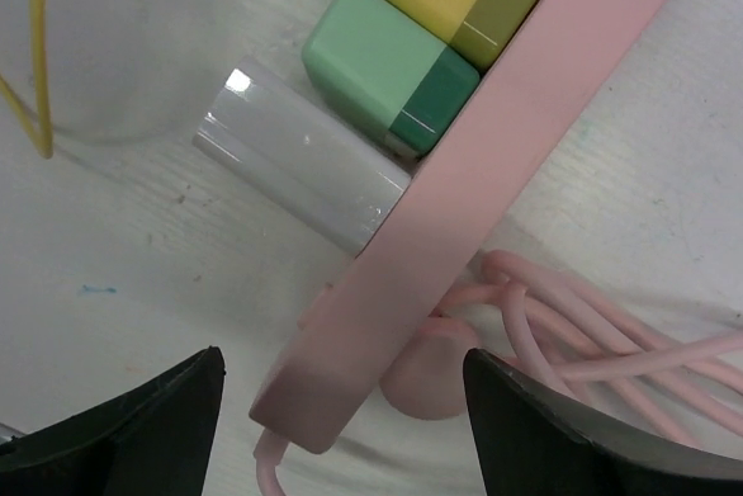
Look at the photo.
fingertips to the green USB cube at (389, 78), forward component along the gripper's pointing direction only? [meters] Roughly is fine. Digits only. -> 0.05
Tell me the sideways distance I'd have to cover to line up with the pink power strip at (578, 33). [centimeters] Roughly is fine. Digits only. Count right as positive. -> 6
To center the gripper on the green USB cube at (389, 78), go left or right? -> right
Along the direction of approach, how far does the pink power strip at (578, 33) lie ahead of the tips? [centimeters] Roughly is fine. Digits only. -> 5
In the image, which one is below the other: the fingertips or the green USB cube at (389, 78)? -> the fingertips
